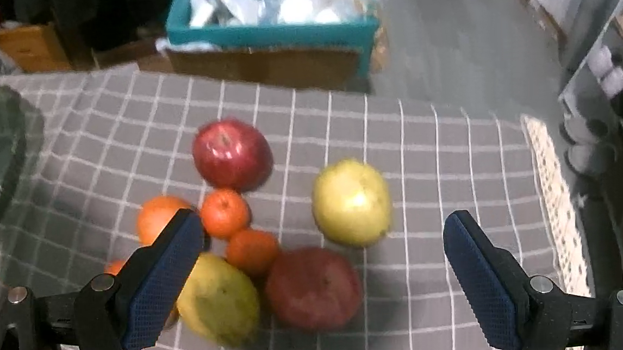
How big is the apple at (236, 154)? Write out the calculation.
Real size ≈ 7.1 cm
Endpoints: (194, 164), (269, 147)
Size in the image = √((269 - 194)² + (164 - 147)²) = 77 px
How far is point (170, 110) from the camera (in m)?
0.359
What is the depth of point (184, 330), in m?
0.232
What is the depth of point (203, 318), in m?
0.200
